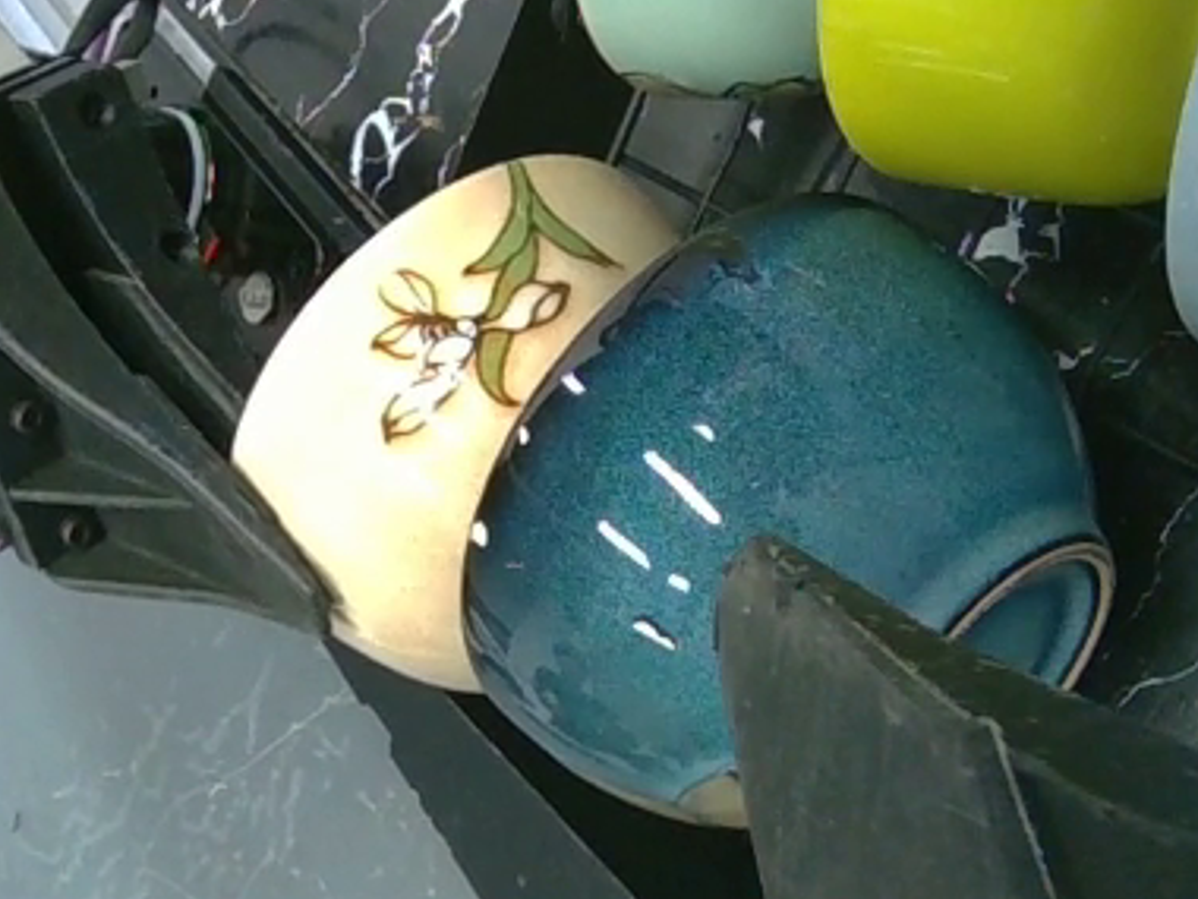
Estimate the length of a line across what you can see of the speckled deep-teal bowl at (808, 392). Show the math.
Real size ≈ 10.7 cm
Opposite edges: (472, 636), (1059, 382)
Apparent size = √((1059 − 472)² + (636 − 382)²) = 640 px
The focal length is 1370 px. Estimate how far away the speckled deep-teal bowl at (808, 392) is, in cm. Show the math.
Depth = focal length × real size ÷ apparent size = 1370 × 10.7 ÷ 640 = 22.9 cm
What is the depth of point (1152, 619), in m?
0.273
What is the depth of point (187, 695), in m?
0.547
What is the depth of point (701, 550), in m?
0.211
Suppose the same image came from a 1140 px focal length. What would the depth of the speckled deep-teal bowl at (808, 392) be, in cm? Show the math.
Depth = focal length × real size ÷ apparent size = 1140 × 10.7 ÷ 640 = 19.1 cm
